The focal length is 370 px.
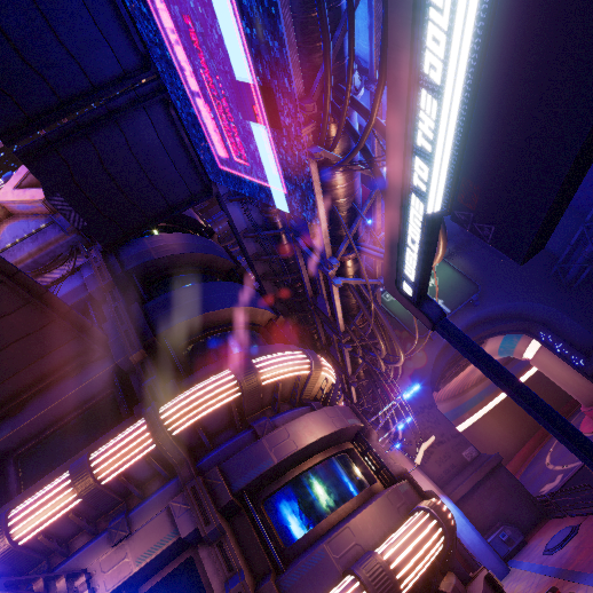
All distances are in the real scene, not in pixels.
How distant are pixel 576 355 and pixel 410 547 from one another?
108 ft

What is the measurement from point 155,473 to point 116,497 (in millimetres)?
868

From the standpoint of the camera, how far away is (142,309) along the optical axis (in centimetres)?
1092

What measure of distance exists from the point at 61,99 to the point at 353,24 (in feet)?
24.6

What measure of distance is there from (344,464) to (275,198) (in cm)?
724

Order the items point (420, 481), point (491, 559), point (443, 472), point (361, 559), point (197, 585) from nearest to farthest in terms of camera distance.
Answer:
point (361, 559) < point (197, 585) < point (491, 559) < point (420, 481) < point (443, 472)

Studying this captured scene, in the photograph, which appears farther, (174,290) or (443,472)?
(443,472)

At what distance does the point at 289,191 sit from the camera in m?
9.25

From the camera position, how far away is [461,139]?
114 inches

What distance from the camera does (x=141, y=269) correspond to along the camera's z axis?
12152 mm

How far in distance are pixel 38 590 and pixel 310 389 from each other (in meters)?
6.85

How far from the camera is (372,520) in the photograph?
26.1 feet

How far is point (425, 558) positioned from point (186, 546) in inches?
189

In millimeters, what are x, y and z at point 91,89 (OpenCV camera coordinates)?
(-5189, -5225, 8770)

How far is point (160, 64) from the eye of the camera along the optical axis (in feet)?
27.5

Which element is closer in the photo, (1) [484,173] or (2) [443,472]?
(1) [484,173]

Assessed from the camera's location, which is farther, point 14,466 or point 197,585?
point 14,466

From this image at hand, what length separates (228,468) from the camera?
8203 millimetres

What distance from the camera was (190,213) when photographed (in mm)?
15966

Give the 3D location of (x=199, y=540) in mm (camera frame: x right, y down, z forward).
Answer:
(-2028, 5057, 7893)

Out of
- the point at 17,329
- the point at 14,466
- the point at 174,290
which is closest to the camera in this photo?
the point at 17,329

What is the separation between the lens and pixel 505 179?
9.05 feet

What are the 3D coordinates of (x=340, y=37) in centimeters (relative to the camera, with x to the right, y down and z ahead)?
(77, -455, 616)
